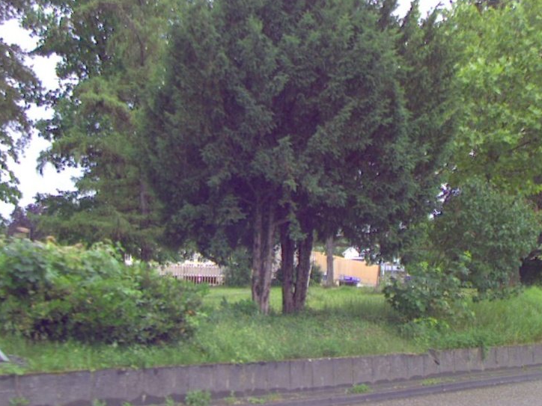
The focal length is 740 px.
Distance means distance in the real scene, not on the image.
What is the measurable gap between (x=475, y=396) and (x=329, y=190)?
4.06 meters

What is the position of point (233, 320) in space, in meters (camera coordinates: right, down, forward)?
(-0.64, 1.90, 12.40)

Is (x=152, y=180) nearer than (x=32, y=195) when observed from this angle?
Yes

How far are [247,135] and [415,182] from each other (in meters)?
3.65

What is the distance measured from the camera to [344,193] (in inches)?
542

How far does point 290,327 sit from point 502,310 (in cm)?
674

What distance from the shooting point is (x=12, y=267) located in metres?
9.39

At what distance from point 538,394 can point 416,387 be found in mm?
1936

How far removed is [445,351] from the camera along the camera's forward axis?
46.9ft

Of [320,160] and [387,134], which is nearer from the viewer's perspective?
[387,134]

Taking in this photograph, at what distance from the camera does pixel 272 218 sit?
1416cm

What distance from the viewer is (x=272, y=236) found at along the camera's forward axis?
1411 cm

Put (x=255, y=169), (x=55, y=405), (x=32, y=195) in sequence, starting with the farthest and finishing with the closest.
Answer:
(x=32, y=195) → (x=255, y=169) → (x=55, y=405)

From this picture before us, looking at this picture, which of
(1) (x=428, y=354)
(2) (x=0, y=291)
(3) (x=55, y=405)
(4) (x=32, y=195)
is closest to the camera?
(3) (x=55, y=405)

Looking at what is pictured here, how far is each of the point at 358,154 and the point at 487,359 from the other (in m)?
5.01

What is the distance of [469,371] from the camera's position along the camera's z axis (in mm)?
14673

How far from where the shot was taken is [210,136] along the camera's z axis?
14.6m

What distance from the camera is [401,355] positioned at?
43.8ft

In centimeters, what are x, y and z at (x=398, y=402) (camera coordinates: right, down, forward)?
(196, 297, 1143)

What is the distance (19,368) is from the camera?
8.41 m

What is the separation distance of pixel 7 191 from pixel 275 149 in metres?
34.1

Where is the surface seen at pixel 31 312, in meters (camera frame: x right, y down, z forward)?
(-3.07, 1.33, 9.23)

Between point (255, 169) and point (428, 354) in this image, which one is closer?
point (255, 169)
